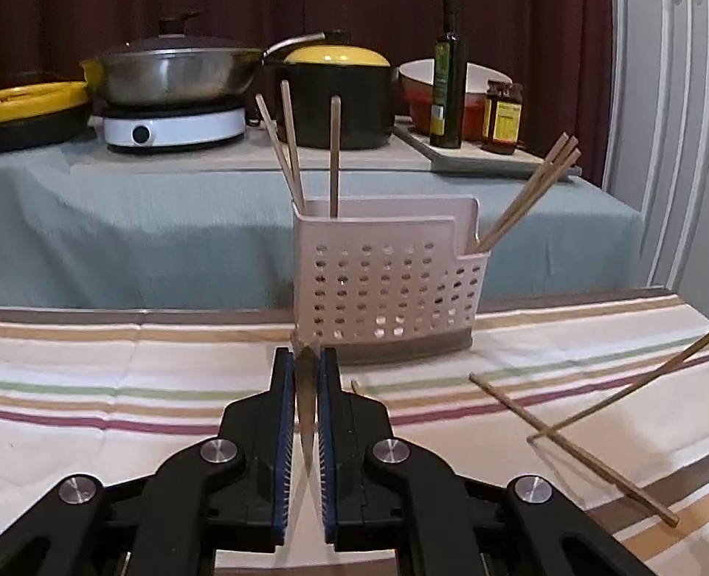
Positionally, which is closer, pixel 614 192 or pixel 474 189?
pixel 474 189

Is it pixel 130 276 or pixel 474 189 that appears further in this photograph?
pixel 474 189

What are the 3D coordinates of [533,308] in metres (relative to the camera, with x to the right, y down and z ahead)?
(0.232, 0.029, 0.556)

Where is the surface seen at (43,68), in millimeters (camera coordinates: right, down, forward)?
(-781, -551, 853)

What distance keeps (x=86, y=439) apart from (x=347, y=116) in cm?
60.7

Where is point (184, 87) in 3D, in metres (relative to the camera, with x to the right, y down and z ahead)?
(-0.251, -0.299, 0.597)

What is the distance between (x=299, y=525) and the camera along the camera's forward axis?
0.885 ft

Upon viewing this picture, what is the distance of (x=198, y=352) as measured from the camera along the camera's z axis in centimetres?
43.3

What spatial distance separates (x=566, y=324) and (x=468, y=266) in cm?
19.5

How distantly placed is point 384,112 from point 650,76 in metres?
0.777

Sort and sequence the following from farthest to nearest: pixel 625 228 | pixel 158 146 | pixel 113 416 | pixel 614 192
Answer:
pixel 614 192, pixel 625 228, pixel 158 146, pixel 113 416

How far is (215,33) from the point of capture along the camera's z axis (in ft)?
3.054

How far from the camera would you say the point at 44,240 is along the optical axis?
0.543 meters

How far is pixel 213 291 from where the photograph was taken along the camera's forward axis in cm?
61.1

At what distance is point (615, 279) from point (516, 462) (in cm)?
55.0

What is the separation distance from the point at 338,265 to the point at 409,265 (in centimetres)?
6.5

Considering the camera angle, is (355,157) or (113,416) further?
(355,157)

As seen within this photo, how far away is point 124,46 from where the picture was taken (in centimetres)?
56.6

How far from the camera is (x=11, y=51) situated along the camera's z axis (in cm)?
77.3

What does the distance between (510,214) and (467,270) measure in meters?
0.067

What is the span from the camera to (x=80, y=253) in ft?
1.830

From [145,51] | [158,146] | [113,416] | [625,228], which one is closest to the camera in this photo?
[113,416]

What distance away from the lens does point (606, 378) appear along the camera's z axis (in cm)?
42.3
